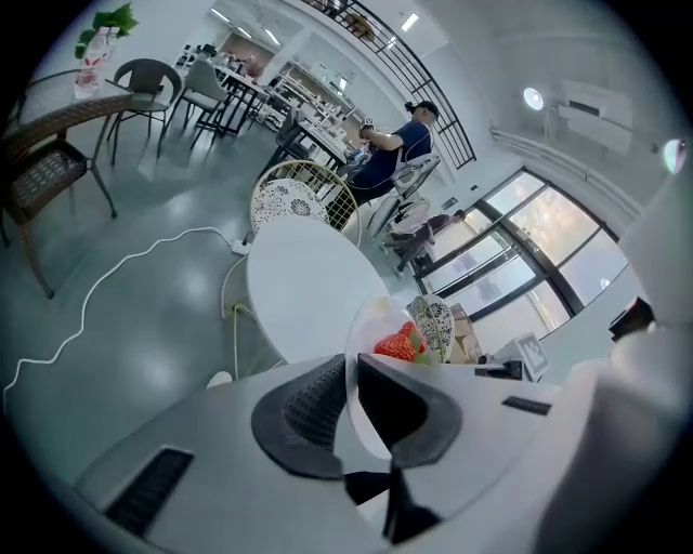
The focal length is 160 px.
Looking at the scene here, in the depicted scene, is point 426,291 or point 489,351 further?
point 426,291

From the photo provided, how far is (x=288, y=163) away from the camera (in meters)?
0.582

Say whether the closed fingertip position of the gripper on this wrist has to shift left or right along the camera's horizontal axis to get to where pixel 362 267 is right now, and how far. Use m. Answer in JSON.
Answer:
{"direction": "right", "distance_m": 0.040}

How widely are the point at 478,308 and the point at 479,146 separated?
470.7 cm

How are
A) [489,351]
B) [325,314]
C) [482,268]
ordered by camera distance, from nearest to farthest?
[325,314] → [489,351] → [482,268]

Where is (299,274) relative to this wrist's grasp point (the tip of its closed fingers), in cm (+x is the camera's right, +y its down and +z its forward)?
(-10.8, -5.7, 21.8)

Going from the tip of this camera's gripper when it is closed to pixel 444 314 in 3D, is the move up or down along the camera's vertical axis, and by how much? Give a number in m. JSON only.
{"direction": "down", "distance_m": 0.113}

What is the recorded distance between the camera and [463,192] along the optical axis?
3.716m

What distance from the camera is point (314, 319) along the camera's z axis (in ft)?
0.958

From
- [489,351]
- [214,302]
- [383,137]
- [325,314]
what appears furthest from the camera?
[489,351]

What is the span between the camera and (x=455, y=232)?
152.51 inches

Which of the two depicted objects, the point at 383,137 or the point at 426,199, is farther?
the point at 426,199

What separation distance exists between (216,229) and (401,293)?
9.558ft

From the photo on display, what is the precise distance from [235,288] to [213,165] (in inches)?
52.03

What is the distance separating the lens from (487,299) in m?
2.771

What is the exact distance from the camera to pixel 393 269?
343.1cm

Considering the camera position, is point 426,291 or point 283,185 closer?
point 283,185

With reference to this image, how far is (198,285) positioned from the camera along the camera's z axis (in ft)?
2.190

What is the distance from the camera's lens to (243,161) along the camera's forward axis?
145.3 centimetres

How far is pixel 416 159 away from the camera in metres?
0.966

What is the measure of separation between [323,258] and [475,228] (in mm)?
4631

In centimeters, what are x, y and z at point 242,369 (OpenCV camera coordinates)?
(-49.5, 43.7, 62.5)

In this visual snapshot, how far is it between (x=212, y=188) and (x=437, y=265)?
14.661 feet

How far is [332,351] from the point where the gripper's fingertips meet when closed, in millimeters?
191

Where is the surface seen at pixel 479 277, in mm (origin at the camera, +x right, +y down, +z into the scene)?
(2886, 33, 3065)

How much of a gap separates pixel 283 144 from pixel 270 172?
1281 millimetres

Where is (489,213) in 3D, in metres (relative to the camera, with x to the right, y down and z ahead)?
(3.585, -1.584, 3.245)
